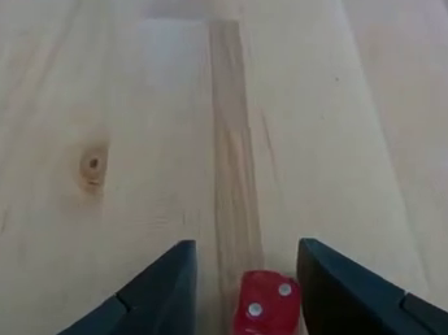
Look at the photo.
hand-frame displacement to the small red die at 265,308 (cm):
right: 0.1, down: 0.0, back: 1.8
